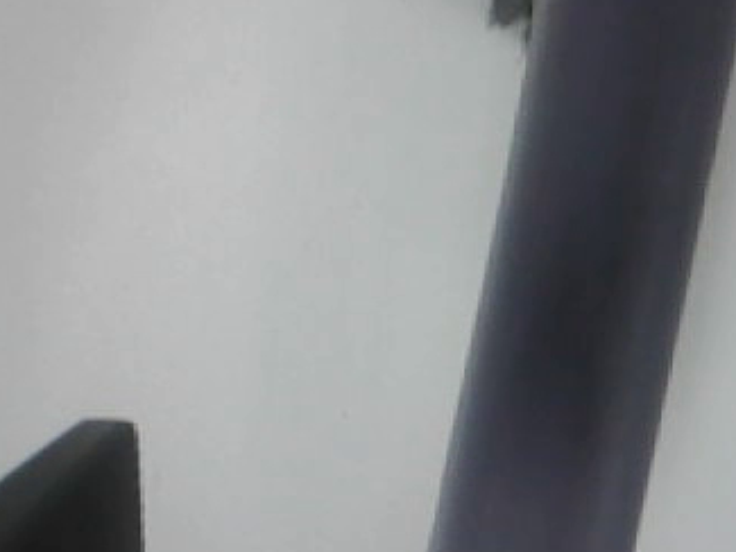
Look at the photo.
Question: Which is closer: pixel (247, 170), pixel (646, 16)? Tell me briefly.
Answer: In the comparison between pixel (247, 170) and pixel (646, 16), the closer to the camera is pixel (646, 16).

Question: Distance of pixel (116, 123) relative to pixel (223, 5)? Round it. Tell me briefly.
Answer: Pixel (116, 123) lies at a distance from pixel (223, 5) of about 4 cm.

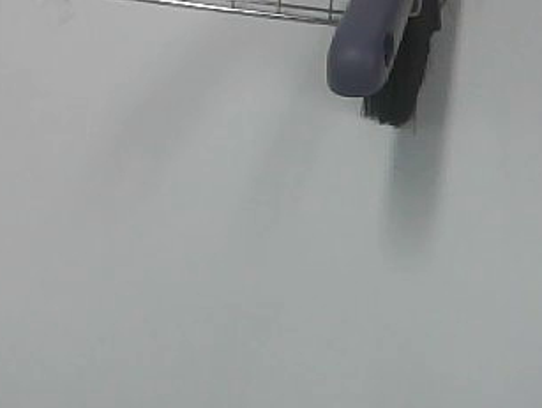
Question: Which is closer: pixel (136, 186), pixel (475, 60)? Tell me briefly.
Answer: In the comparison between pixel (136, 186) and pixel (475, 60), the closer to the camera is pixel (136, 186).

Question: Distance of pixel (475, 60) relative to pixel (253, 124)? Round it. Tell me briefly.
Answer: Pixel (475, 60) lies at a distance from pixel (253, 124) of about 17 cm.

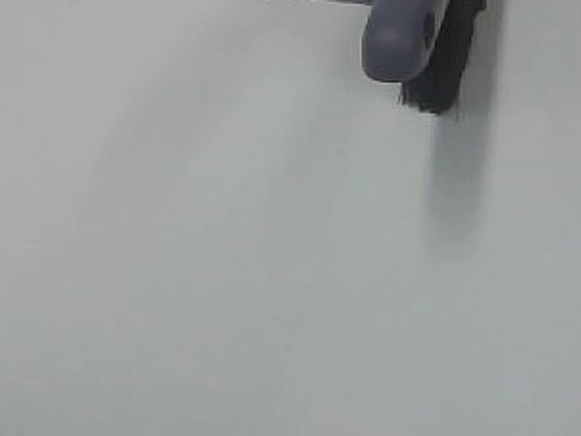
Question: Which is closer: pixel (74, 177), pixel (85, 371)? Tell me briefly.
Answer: In the comparison between pixel (74, 177) and pixel (85, 371), the closer to the camera is pixel (85, 371).

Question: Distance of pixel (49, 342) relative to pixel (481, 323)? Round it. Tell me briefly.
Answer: Pixel (49, 342) lies at a distance from pixel (481, 323) of about 20 cm.

